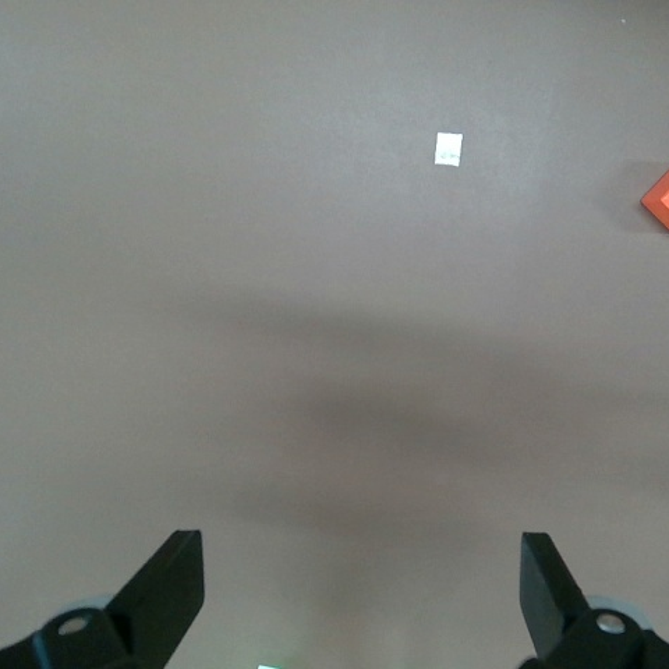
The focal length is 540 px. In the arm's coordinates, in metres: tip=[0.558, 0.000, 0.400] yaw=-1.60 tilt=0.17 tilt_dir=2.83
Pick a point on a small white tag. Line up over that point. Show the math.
Small white tag: pixel (446, 140)
Going straight down, the gripper lands at: (405, 303)
Error right in the image ≈ 0.042 m
Error up in the image ≈ 0.160 m
Image right, in the arm's axes = (cos(yaw), sin(yaw)) = (cos(-1.60), sin(-1.60)) = (-0.029, -1.000)
Image up, in the arm's axes = (-sin(yaw), cos(yaw)) = (1.000, -0.029)
Move = error right × image right + error up × image up = 0.042 × (-0.029, -1.000) + 0.160 × (1.000, -0.029) = (0.159, -0.047) m
Target = tip + move = (0.558, 0.000) + (0.159, -0.047) = (0.717, -0.047) m
Distance to move = √(0.159² + (-0.047)²) = 0.166 m
Lined up before moving (within 0.02 m)? 0.166 ≥ 0.02, so no
